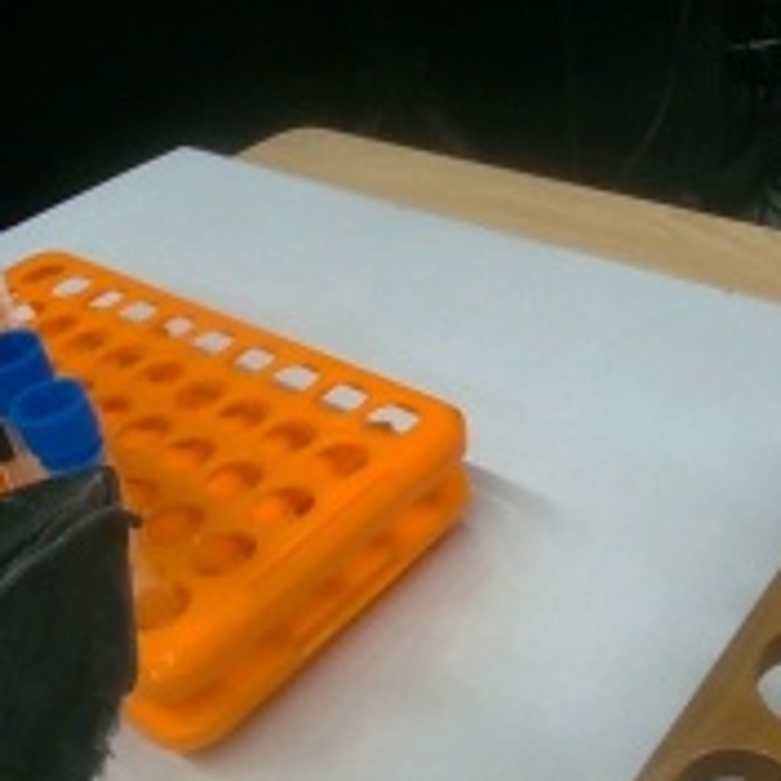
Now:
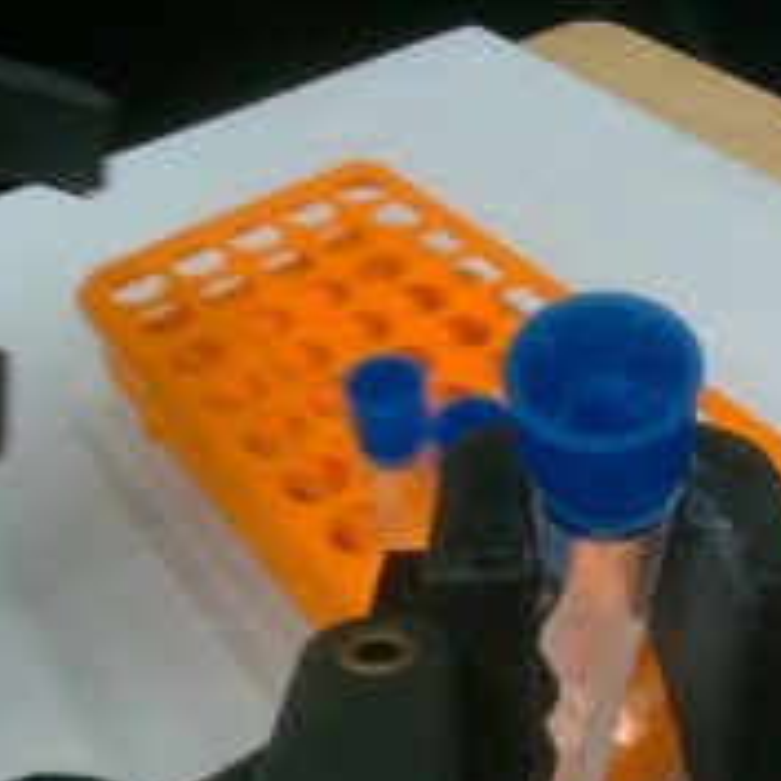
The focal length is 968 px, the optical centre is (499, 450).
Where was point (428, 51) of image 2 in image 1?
[147, 171]
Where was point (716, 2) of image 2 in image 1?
[472, 116]
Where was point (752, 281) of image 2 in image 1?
[415, 294]
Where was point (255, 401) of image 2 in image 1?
out of view
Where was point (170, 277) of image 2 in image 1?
out of view
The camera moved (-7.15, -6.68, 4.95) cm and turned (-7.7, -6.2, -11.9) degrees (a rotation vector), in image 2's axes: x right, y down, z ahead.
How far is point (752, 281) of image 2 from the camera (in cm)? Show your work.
Match in image 1: (415, 294)
Lens distortion: small
With the camera's turn undone = (415, 294) rotated by (7.7, 6.2, 11.9) degrees = (567, 154)
Parallax in x = 567 - 752 = -185 px
Pixels from centre = 567 - 499 = 68 px
Depth = (focal length * move right - pixels from centre * move ahead) / parallax = (968 * (-7.15) - 68 * 4.95) / (-185) = (-6921.2 - 336.6) / (-185) = -7257.8 / (-185) = 39.2 cm
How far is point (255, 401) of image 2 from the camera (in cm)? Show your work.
Match in image 1: out of view, so can't triangulate
Depth ≈ 28.5 cm
